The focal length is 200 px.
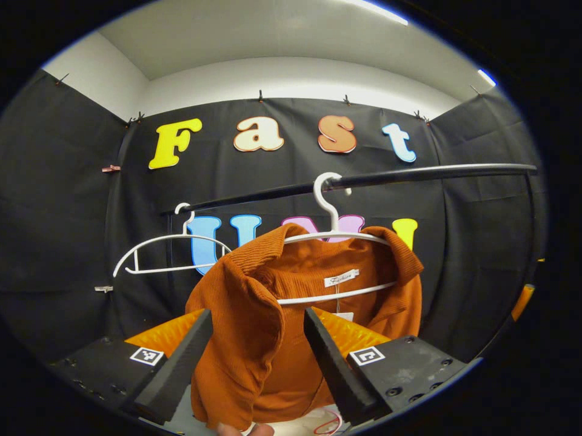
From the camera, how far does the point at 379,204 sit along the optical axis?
0.777 m

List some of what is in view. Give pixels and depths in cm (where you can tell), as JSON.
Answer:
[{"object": "orange jacket", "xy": [259, 327], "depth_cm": 17.5}, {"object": "bare white hanger", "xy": [162, 254]}]

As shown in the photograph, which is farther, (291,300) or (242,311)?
(291,300)

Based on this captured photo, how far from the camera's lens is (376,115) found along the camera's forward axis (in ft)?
2.829

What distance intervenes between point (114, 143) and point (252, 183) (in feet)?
2.992

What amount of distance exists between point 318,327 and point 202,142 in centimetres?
95.0

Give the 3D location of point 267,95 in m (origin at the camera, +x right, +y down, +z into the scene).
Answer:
(-0.105, -0.865, 0.974)

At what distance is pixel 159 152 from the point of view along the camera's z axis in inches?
30.22

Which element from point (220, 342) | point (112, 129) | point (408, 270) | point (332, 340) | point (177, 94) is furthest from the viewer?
point (177, 94)

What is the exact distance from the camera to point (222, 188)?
0.772 metres

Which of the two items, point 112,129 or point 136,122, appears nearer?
point 112,129

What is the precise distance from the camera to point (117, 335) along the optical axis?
50.1cm

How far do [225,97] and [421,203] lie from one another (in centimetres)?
132.6

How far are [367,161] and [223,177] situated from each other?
65.4 cm

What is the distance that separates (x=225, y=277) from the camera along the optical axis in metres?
0.197

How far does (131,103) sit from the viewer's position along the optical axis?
945 millimetres

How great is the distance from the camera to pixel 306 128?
838 mm

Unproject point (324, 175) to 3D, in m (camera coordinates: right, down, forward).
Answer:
(0.048, -0.066, 0.259)
